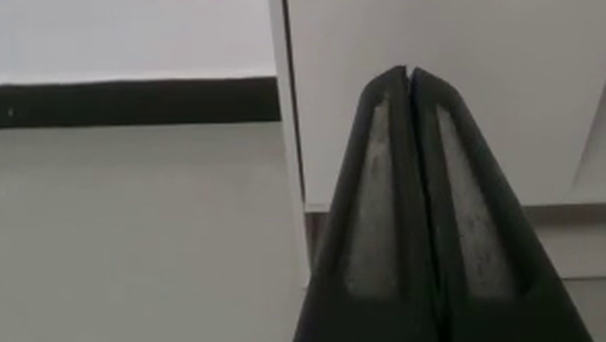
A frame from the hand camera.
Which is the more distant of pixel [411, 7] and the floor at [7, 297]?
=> Of pixel [411, 7] and the floor at [7, 297], the more remote from the camera is the floor at [7, 297].
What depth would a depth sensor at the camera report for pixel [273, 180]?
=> From where the picture was taken, pixel [273, 180] is about 31.4 in away.
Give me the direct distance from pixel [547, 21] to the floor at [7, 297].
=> Pixel [547, 21] and the floor at [7, 297] are 23.2 in apart.
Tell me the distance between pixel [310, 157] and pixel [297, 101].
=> The real-world distance between pixel [310, 157] and pixel [297, 101] is approximately 2.3 in.
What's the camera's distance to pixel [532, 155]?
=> The image puts pixel [532, 155] at a depth of 21.4 in.
